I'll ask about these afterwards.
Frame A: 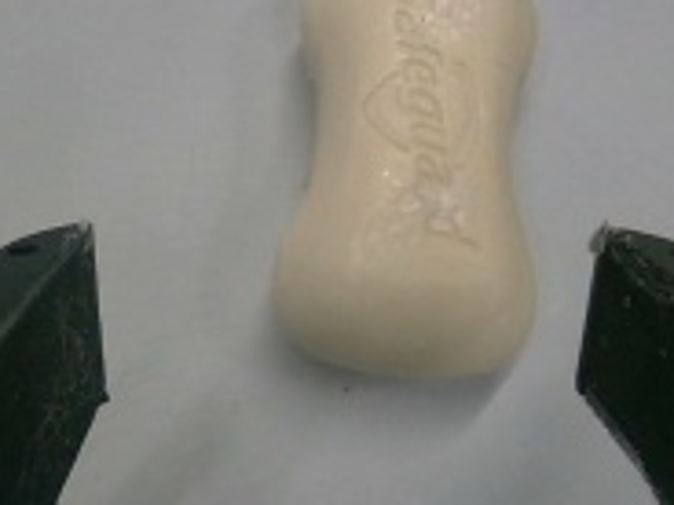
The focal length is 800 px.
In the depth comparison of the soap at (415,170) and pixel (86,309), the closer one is pixel (86,309).
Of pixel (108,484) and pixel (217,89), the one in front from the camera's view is pixel (108,484).
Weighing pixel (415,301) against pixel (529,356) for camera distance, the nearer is pixel (415,301).
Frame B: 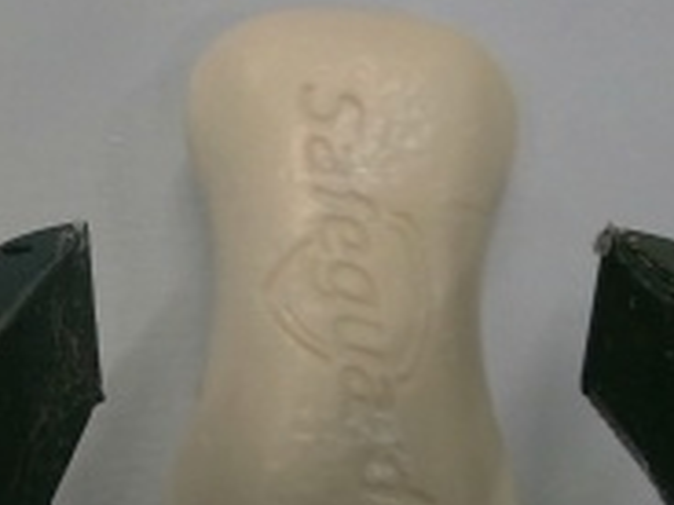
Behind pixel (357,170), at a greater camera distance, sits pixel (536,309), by 30 millimeters.
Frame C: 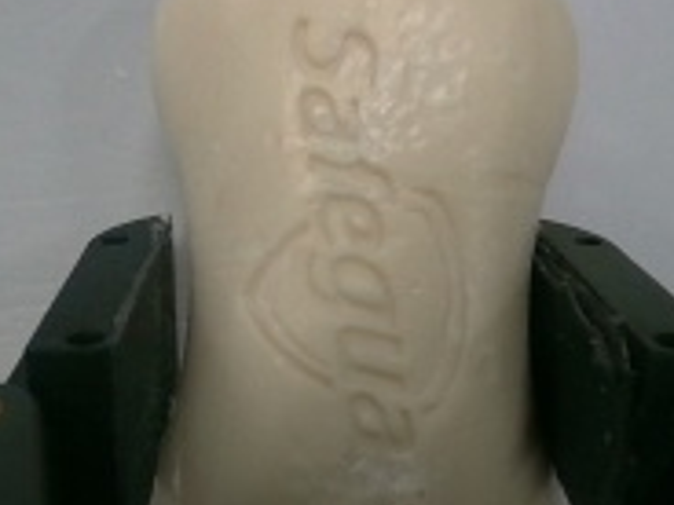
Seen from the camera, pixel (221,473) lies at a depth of 84 millimeters.
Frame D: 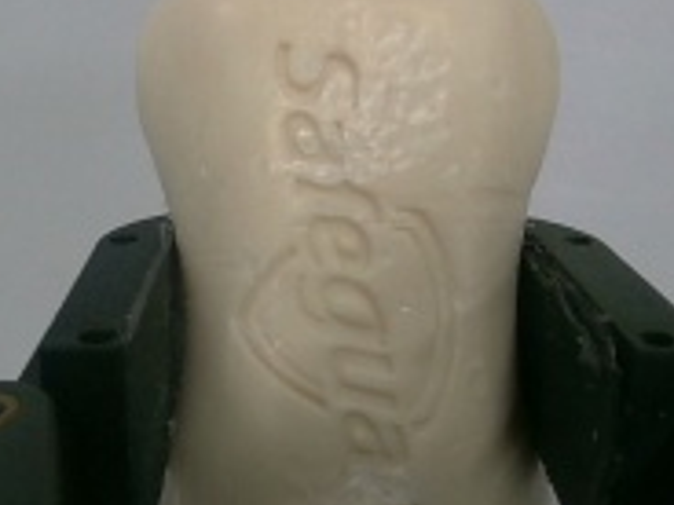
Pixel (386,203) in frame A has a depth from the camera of 149 millimeters.
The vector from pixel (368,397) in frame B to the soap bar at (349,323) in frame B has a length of 10 millimeters.
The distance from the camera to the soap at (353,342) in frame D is 77 millimeters.
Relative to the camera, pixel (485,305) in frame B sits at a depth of 143 millimeters.
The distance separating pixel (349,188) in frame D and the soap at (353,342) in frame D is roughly 15 millimeters.
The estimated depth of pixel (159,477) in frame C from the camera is 89 millimeters.
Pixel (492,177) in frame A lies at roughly 155 millimeters from the camera.
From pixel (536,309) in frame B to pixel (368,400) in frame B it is 51 millimeters.
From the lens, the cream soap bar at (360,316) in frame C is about 84 millimeters away.
